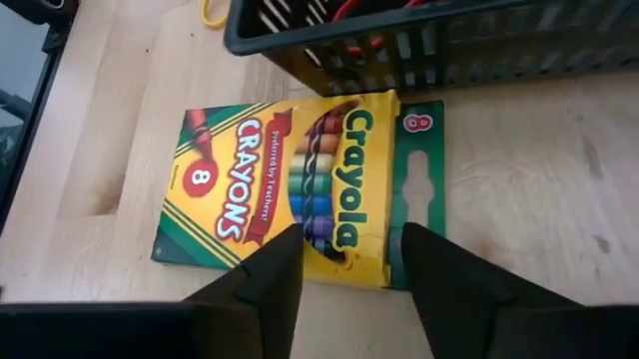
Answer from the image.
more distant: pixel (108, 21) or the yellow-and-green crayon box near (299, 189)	pixel (108, 21)
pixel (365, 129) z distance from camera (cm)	11.6
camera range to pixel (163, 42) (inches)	7.7
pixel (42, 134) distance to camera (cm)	21.0
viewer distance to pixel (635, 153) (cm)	9.7
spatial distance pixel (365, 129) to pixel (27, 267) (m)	0.199
